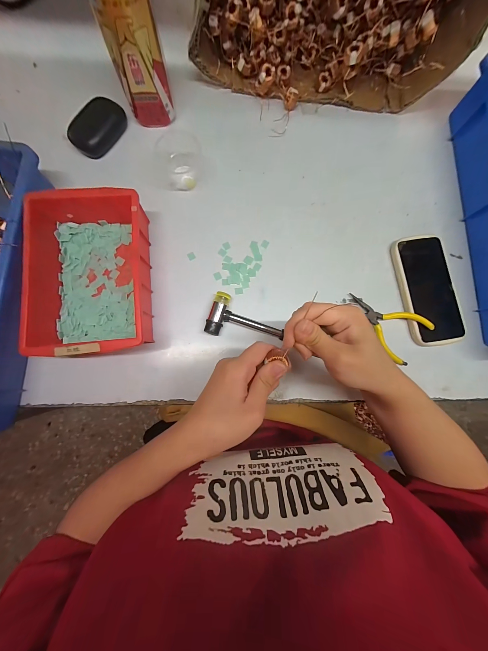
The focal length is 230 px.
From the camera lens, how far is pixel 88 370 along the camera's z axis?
312mm

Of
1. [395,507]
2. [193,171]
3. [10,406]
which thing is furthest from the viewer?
[193,171]

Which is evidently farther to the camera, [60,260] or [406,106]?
[406,106]

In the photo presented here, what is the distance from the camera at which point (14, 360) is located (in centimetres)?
27.2

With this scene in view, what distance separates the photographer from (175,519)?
0.175 m

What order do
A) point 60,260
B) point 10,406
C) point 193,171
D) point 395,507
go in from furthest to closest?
point 193,171 > point 60,260 > point 10,406 > point 395,507

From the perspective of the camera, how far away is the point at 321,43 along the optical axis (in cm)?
34.0

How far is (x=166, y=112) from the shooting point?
34.1 centimetres

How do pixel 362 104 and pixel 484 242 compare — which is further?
pixel 362 104

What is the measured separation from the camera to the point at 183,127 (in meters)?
0.358

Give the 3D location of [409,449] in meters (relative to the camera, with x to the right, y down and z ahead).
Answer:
(0.180, 0.134, 0.247)

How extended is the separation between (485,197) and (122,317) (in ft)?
1.806

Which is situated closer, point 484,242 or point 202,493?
point 202,493

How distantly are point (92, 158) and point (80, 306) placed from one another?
228mm

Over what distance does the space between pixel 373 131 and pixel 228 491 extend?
0.548m

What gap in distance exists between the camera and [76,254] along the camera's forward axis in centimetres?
32.0

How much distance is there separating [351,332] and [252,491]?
16.5cm

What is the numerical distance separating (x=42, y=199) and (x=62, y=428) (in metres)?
0.966

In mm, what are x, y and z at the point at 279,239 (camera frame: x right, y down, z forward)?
(56, -134, 354)

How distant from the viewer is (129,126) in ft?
1.171

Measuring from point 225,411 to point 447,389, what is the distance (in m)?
0.346

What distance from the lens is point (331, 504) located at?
0.187 m

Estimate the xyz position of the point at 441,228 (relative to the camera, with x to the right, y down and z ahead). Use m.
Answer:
(0.319, -0.157, 0.366)
